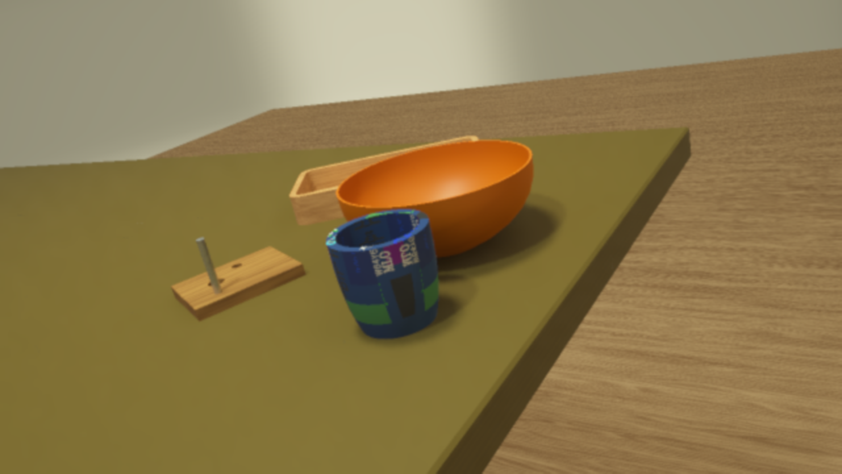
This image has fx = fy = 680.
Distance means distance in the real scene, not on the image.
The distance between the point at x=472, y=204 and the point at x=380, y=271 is 85 mm.
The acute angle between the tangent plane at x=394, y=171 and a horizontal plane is 82°.
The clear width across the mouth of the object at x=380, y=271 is 47 mm.
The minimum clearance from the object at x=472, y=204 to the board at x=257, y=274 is 45 mm.
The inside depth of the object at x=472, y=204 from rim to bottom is 50 mm.
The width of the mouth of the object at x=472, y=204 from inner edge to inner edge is 130 mm.
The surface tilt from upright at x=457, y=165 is 16°.
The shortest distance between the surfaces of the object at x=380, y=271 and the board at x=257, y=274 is 89 mm.
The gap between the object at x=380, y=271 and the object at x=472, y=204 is 11 mm.
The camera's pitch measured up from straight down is 69°.
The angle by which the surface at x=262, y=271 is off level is 1°.
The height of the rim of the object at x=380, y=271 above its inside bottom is 51 mm.
